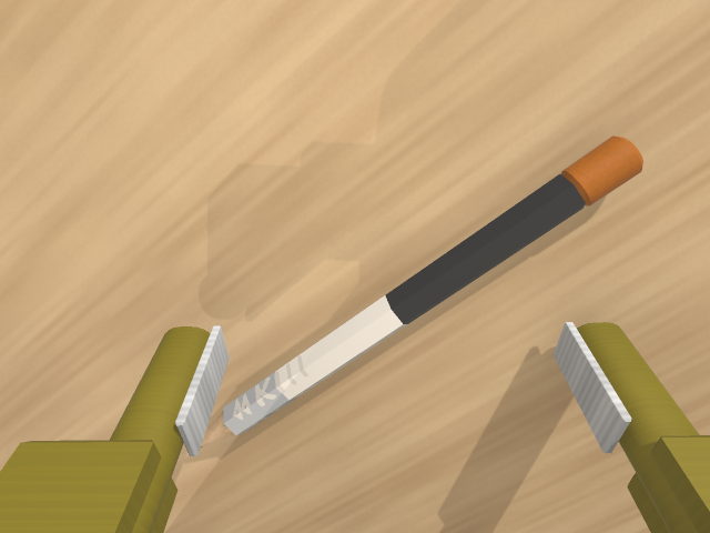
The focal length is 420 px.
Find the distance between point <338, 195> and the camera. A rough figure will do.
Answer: 10 centimetres
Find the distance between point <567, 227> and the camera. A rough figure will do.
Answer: 10 centimetres
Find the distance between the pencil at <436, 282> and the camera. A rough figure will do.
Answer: 9 centimetres
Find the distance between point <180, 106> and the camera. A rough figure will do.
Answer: 10 centimetres
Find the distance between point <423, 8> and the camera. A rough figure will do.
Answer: 9 centimetres
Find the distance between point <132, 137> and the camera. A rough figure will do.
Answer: 10 centimetres
